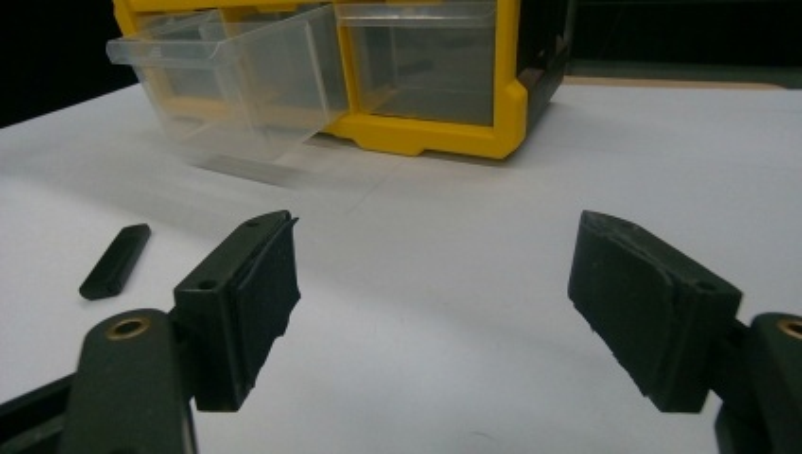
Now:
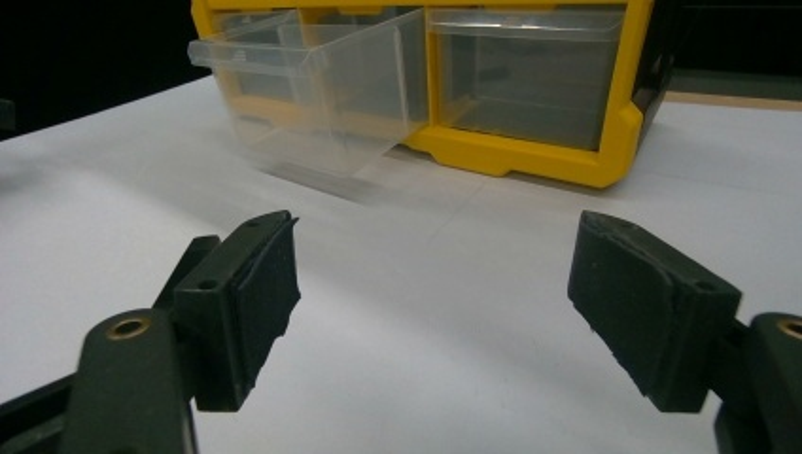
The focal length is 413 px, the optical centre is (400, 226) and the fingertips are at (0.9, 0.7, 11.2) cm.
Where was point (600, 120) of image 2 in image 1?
[492, 98]
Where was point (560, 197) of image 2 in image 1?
[469, 170]
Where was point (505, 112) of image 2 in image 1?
[416, 97]
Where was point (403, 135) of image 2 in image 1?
[325, 122]
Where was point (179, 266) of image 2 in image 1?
[107, 254]
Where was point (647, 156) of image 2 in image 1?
[545, 130]
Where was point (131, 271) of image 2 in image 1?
[60, 261]
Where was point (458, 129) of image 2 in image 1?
[377, 115]
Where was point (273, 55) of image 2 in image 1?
[188, 49]
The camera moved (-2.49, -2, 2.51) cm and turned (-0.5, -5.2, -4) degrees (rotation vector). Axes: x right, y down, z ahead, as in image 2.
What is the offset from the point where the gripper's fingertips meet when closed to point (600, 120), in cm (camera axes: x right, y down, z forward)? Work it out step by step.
In image 1: (492, 98)
Lens distortion: small
Corrected for the turn = (492, 98) rotated by (0.5, 5.2, 4) degrees = (542, 99)
Shift in x = 542 − 600 = -58 px
Pixels from centre = 542 − 400 = 142 px
Depth = (focal length × move right − pixels from centre × move ahead) ÷ shift = (413 × (-2.49) − 142 × 2.51) ÷ (-58) = (-1028.37 − 356.42) ÷ (-58) = -1384.79 ÷ (-58) = 23.9 cm
Right of the camera = (x − centre x) × depth ÷ focal length = (600 − 400) × 23.9 ÷ 413 = 11.6 cm
Down from the camera = (y − centre y) × depth ÷ focal length = (120 − 226) × 23.9 ÷ 413 = -6.1 cm
From the fingertips = (right, down, depth) − fingertips = (11.6, -6.1, 23.9) − (0.9, 0.7, 11.2) = (10.7, -6.8, 12.7) cm
Between the fingers? no
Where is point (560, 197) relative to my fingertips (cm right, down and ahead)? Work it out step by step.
In image 1: (469, 170)
Lens distortion: small
Corrected for the turn = (469, 170) rotated by (0.5, 5.2, 4) degrees = (512, 172)
Shift in x = 512 − 560 = -48 px
Pixels from centre = 512 − 400 = 112 px
Depth = (focal length × move right − pixels from centre × move ahead) ÷ shift = (413 × (-2.49) − 112 × 2.51) ÷ (-48) = (-1028.37 − 281.12) ÷ (-48) = -1309.49 ÷ (-48) = 27.3 cm
Right of the camera = (x − centre x) × depth ÷ focal length = (560 − 400) × 27.3 ÷ 413 = 10.6 cm
Down from the camera = (y − centre y) × depth ÷ focal length = (197 − 226) × 27.3 ÷ 413 = -1.9 cm
From the fingertips = (right, down, depth) − fingertips = (10.6, -1.9, 27.3) − (0.9, 0.7, 11.2) = (9.7, -2.6, 16.1) cm
Between the fingers? no
